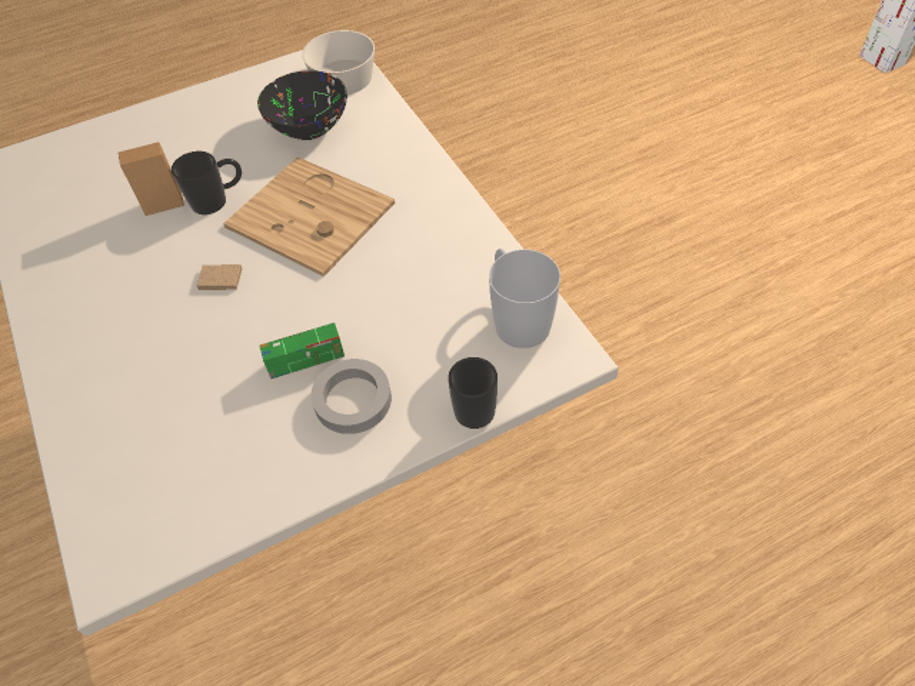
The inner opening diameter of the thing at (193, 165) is 6.6 centimeters.
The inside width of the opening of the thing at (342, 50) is 13.5 centimeters.
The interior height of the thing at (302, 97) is 6.6 centimeters.
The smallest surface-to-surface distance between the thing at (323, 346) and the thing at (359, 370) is 2.3 centimeters.
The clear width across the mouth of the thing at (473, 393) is 5.6 centimeters.
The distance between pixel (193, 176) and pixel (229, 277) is 23.3 centimeters.
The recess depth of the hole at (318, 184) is 0.5 centimeters.
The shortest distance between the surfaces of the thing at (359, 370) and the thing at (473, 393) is 8.9 centimeters.
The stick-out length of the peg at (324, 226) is 1.0 centimeters.
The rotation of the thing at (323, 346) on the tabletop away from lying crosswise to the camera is 20°.
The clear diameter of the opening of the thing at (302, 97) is 15.7 centimeters.
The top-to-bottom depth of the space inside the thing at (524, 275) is 11.2 centimeters.
